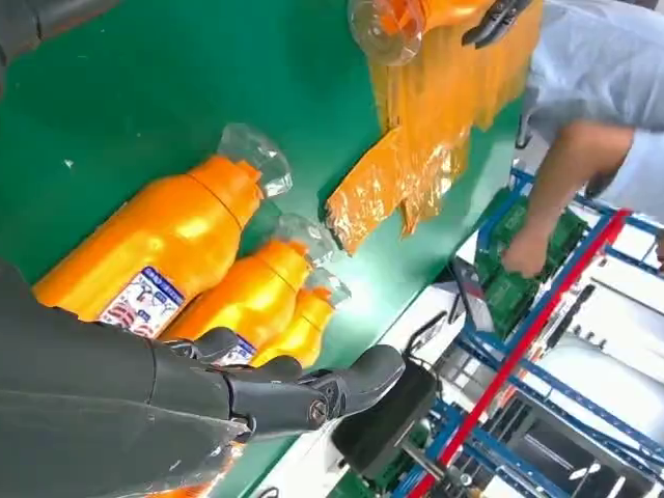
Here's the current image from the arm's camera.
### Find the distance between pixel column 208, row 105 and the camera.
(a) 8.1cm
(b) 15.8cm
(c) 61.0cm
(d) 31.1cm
d

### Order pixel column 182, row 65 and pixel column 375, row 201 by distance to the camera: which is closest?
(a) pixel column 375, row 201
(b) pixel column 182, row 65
b

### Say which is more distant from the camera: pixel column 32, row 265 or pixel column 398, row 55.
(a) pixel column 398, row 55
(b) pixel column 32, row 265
a

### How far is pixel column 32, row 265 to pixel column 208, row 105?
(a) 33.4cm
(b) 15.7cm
b

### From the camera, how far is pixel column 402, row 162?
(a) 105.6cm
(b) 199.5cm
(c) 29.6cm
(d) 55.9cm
d

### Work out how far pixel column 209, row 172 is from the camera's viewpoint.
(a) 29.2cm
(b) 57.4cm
a

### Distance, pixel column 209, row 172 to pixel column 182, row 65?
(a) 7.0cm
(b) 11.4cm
a

